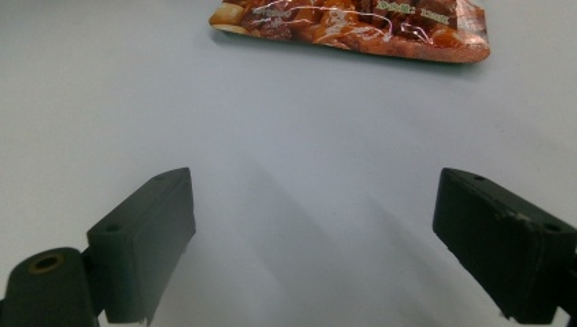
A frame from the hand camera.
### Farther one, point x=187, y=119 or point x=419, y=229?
point x=187, y=119

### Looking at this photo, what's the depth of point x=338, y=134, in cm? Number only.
14.3

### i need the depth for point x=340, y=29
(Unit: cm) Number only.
16.8

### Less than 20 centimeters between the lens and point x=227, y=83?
Yes.

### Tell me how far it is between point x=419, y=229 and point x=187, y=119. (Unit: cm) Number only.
12.4

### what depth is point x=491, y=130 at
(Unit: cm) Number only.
13.7

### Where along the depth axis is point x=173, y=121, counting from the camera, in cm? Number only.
15.6

